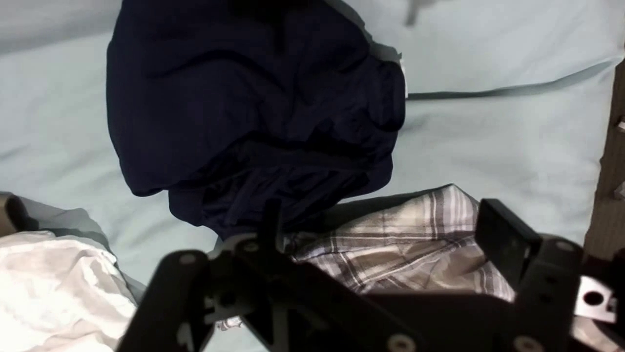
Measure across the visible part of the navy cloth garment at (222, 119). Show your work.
True span ≈ 25.4 cm
Opposite edges: (108, 119), (404, 119)
Apparent span = 404 - 108 = 296 px
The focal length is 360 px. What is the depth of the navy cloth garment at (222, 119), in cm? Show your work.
Distance from the camera = focal length * true span / apparent span = 360 * 25.4 / 296 = 30.9 cm
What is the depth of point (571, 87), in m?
0.333
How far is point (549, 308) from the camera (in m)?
0.081
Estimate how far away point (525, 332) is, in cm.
7.2
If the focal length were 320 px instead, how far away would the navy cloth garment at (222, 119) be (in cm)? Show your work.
Distance from the camera = focal length * true span / apparent span = 320 * 25.4 / 296 = 27.5 cm
